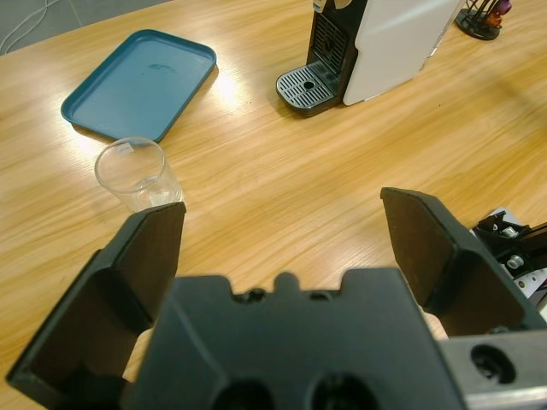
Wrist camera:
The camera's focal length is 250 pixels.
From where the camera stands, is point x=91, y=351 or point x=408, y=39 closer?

Point x=91, y=351

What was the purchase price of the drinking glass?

The photo cannot show that.

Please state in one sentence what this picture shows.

The picture shows a robotic gripper above a wooden table on which a glass, a tray and a coffee machine are placed.

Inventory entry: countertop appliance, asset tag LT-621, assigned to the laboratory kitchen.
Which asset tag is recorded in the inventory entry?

LT-621

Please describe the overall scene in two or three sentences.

A light wooden tabletop is viewed from above, with the dark jaws of a gripper in the foreground. A blue tray and a transparent glass rest on the left, while a black and white coffee machine stands near the top. Part of another mechanical device is visible at the right edge.

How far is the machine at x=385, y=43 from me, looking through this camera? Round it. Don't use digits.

Thirty-five centimetres

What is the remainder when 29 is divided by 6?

The remainder is 5.

